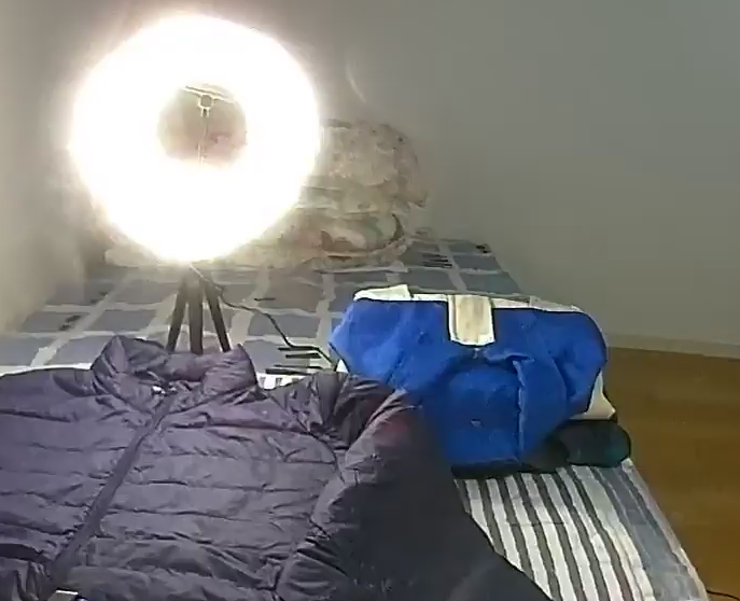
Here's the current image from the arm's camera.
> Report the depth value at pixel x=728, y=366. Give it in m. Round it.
approximately 1.91 meters
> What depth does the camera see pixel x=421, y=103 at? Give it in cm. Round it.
approximately 182 centimeters
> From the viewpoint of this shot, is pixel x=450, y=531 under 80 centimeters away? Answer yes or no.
yes
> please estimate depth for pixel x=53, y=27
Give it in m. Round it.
approximately 1.17 meters
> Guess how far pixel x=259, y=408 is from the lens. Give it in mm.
approximately 757 millimeters
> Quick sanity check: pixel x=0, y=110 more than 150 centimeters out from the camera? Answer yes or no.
no
